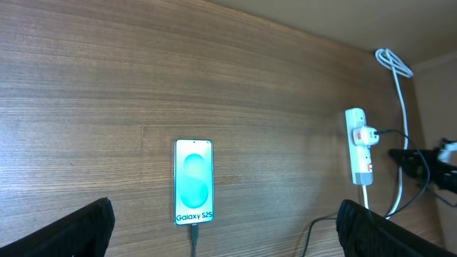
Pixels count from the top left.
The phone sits 13 in from the gripper's fingertips.
